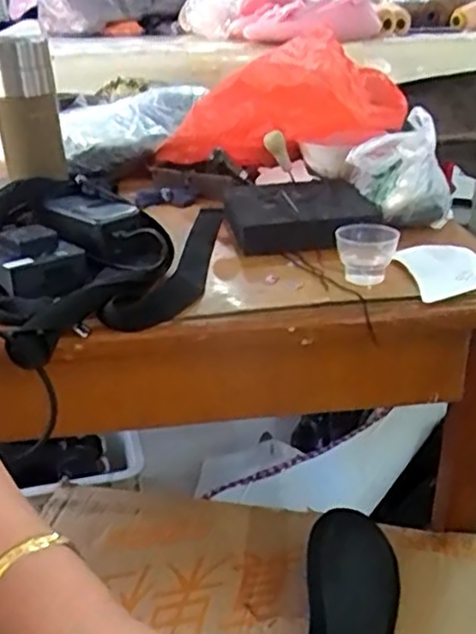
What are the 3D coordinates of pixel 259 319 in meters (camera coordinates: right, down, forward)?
(0.018, 0.002, 0.572)

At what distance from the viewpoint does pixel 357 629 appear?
0.566 meters

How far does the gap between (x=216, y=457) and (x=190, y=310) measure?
74.2 cm

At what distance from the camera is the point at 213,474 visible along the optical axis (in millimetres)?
1255

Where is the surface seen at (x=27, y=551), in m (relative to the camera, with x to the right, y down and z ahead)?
(-0.090, 0.100, 0.286)

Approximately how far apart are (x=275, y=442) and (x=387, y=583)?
572 millimetres

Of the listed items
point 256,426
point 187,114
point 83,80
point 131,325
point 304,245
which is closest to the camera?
point 131,325

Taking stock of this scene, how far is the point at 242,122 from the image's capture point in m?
0.885

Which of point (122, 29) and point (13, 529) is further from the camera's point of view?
point (122, 29)

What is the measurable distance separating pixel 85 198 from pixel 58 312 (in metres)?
0.204

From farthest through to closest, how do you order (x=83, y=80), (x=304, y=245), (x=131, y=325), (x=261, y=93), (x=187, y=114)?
(x=83, y=80), (x=187, y=114), (x=261, y=93), (x=304, y=245), (x=131, y=325)

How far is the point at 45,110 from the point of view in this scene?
0.796 metres

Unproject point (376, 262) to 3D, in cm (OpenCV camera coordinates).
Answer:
(12.5, -4.9, 61.4)

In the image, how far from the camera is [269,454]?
3.943 ft

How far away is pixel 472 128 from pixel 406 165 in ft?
1.769

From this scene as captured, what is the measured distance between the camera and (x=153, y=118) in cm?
97.5

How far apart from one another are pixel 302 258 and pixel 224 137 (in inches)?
11.91

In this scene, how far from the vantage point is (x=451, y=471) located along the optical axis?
73.0 cm

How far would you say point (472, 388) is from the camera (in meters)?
0.660

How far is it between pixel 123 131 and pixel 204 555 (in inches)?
22.42

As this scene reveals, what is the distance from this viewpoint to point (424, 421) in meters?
1.117

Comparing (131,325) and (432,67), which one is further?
(432,67)

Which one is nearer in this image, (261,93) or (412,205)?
(412,205)
